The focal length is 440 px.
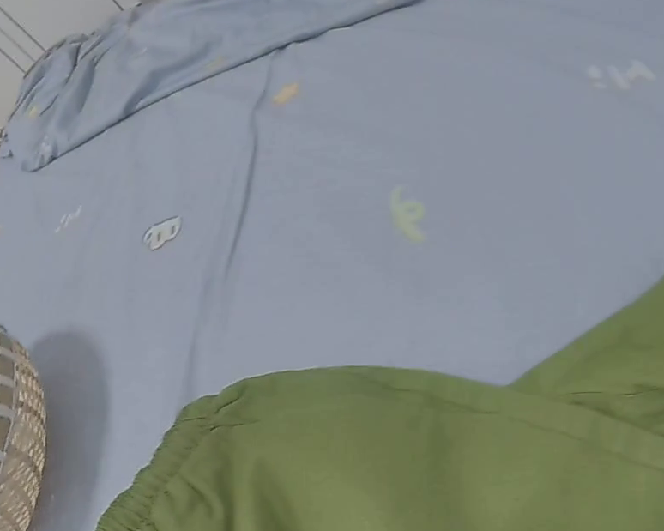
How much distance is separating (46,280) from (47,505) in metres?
0.289

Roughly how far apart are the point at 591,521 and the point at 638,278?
0.134m

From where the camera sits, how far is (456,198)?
29.9 centimetres

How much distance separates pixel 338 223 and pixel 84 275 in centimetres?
29.4

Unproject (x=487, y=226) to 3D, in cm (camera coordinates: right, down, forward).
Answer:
(9.6, -2.7, 27.7)

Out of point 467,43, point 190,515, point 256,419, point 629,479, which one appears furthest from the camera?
point 467,43

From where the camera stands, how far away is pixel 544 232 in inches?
10.21

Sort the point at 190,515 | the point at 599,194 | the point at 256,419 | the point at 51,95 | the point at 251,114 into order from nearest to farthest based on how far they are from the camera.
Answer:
the point at 190,515, the point at 256,419, the point at 599,194, the point at 251,114, the point at 51,95

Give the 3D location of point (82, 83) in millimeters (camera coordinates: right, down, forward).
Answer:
(-436, -354, 742)

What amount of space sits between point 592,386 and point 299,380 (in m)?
0.148

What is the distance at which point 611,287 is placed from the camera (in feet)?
0.737

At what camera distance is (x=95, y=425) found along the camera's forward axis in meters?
0.310

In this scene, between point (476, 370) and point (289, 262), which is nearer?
point (476, 370)

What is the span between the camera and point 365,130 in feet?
1.237

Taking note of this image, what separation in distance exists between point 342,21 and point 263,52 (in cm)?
10.5

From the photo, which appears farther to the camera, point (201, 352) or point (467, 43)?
point (467, 43)

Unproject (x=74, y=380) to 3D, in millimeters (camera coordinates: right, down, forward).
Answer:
(-234, 94, 353)

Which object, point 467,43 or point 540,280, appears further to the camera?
point 467,43

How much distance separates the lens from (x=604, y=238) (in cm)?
24.3

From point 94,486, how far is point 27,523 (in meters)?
0.067

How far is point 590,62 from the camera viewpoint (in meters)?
0.332

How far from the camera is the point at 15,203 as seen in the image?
27.94 inches

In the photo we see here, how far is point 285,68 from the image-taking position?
0.504 m
